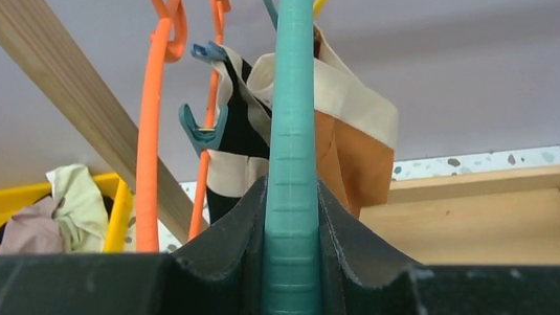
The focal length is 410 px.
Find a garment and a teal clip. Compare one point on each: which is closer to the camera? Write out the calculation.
Garment: pixel (31, 230), depth: about 64.4 cm
Teal clip: pixel (204, 138), depth: about 30.3 cm
Depths: 30.3 < 64.4
Answer: teal clip
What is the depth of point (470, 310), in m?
0.03
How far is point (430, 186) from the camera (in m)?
0.66
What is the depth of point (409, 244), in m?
0.65
